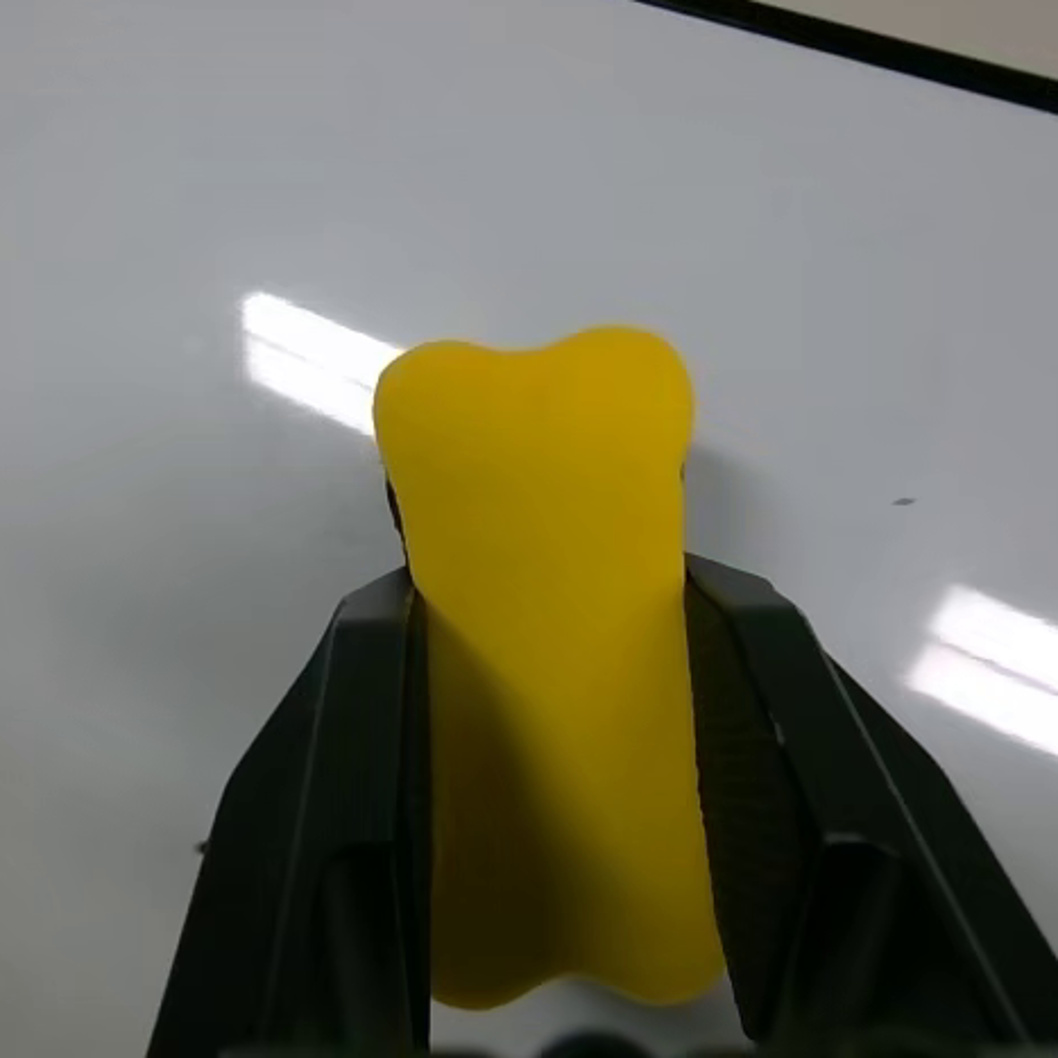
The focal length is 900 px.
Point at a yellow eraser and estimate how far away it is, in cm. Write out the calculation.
Position in the image: (531, 463)
Edges: (530, 351), (565, 973)
Apparent size = √((565 - 530)² + (973 - 351)²) = 623 px
Real size ≈ 6.4 cm
Depth = focal length · real size / apparent size = 900 · 6.4 / 623 = 9.2 cm
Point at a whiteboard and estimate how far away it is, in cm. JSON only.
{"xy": [143, 411], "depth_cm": 14.7}
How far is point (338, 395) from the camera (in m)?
0.140
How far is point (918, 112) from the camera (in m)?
0.128
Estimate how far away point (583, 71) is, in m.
0.140
